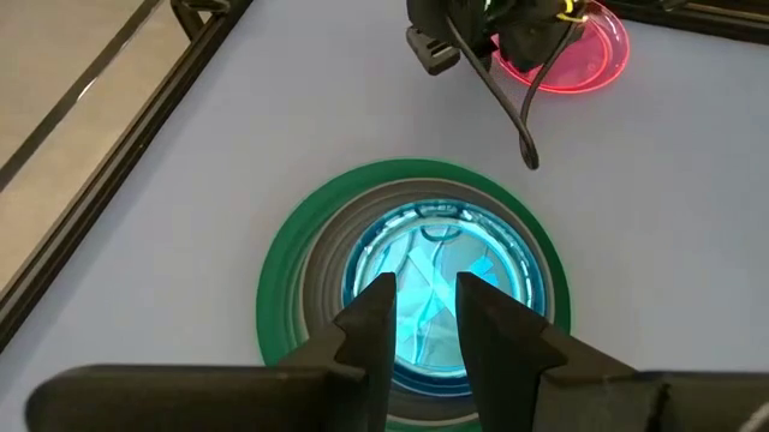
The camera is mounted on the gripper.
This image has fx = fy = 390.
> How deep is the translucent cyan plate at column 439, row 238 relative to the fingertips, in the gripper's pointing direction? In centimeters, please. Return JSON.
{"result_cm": 21.1}
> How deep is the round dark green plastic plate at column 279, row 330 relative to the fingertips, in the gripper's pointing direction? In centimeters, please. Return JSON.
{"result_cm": 16.2}
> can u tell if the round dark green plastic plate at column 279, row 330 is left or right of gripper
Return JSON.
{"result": "left"}
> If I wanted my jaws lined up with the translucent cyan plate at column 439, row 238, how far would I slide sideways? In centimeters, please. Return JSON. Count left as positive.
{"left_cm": -3.3}
